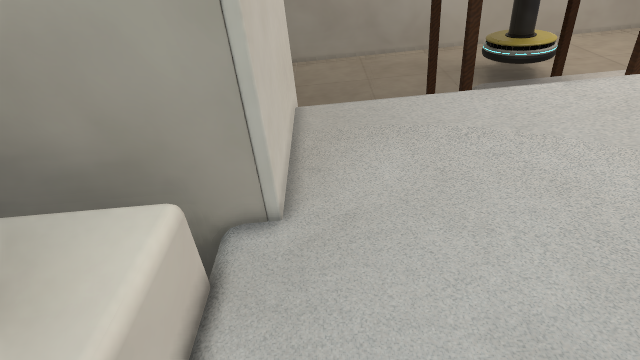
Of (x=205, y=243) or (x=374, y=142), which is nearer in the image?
(x=205, y=243)

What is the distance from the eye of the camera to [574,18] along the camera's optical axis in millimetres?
2211

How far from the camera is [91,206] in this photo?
0.630 metres

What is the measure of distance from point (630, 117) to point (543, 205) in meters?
0.439

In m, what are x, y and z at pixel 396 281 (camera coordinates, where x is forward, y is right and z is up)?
(0.514, 0.105, -0.139)

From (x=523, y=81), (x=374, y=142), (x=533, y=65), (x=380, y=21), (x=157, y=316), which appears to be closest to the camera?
(x=157, y=316)

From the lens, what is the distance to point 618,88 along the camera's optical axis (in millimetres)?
983

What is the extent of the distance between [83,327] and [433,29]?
7.671ft

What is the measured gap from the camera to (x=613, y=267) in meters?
0.498

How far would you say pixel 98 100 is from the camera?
531mm

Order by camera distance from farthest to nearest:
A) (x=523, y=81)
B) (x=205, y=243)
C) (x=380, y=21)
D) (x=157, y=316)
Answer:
(x=380, y=21) → (x=523, y=81) → (x=205, y=243) → (x=157, y=316)

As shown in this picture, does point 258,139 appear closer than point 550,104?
Yes

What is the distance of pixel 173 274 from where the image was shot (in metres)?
0.439

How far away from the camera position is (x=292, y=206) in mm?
683

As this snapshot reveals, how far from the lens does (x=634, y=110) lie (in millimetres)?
870

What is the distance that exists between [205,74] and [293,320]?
1.139ft

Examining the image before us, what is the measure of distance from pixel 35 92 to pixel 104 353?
1.328 feet

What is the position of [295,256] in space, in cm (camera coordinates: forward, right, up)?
(57.4, -3.7, -11.7)

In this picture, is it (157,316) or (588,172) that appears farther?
(588,172)

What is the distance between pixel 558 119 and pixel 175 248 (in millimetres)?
866

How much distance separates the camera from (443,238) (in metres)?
0.575

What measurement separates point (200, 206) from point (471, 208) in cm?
45.5

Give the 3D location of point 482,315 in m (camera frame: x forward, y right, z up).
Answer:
(0.456, 0.198, -0.165)
